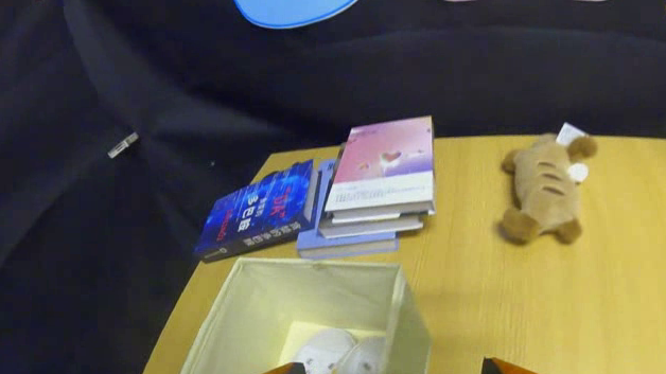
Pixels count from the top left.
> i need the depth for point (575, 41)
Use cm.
around 53.3 cm
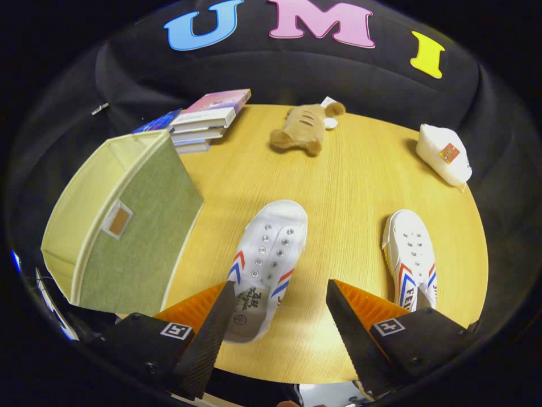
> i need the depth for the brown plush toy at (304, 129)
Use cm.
around 38.6 cm
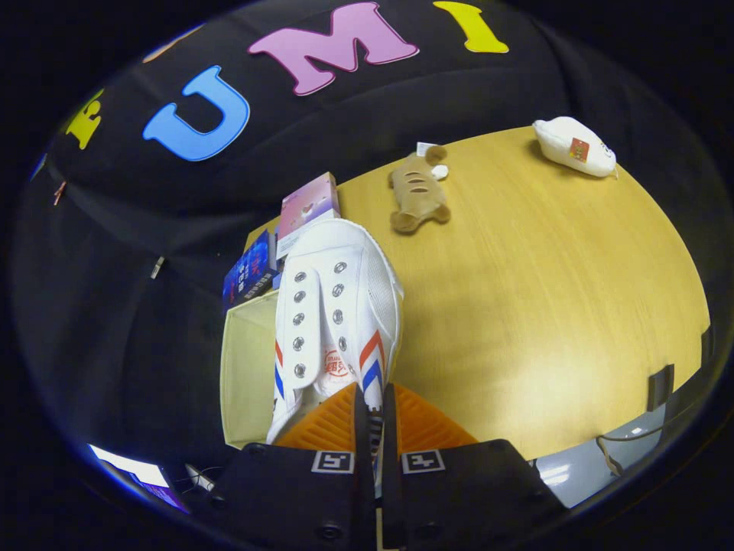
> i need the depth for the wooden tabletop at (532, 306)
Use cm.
around 31.6 cm
